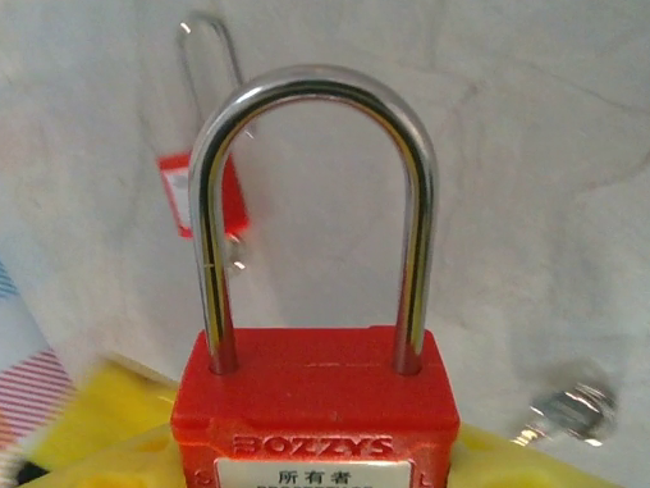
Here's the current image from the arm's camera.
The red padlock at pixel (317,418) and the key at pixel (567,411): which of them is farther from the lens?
The key is more distant.

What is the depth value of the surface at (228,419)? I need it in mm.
64 mm.

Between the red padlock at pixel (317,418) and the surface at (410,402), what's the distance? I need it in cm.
My estimate is 1.3 cm.

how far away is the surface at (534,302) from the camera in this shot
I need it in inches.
Approximately 7.0 in.

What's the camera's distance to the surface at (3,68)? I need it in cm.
It's about 39.5 cm away.

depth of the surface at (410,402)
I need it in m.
It's 0.067 m away.

